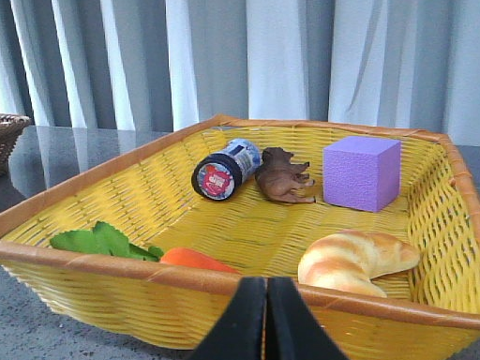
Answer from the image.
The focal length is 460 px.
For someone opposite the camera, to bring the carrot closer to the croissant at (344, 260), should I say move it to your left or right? Left.
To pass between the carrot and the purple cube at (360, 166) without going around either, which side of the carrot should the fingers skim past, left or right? Right.
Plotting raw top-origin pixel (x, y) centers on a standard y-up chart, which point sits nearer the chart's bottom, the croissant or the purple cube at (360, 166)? The purple cube.
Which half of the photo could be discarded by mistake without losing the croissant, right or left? Left.
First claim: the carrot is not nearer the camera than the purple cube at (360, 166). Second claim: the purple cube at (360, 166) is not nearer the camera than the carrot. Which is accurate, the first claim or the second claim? The second claim.
